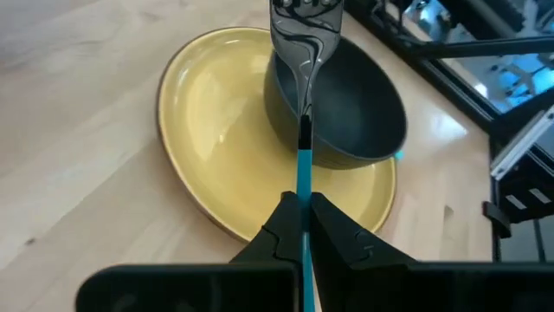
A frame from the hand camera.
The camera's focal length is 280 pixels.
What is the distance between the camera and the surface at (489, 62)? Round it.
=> Roughly 290 centimetres from the viewpoint.
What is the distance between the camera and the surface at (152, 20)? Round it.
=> Roughly 30 centimetres from the viewpoint.
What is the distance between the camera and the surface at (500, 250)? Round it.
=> Roughly 38 centimetres from the viewpoint.
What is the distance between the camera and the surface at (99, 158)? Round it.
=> Roughly 21 centimetres from the viewpoint.
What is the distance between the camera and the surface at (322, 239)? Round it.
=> Roughly 8 centimetres from the viewpoint.
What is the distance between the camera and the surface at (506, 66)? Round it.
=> Roughly 302 centimetres from the viewpoint.
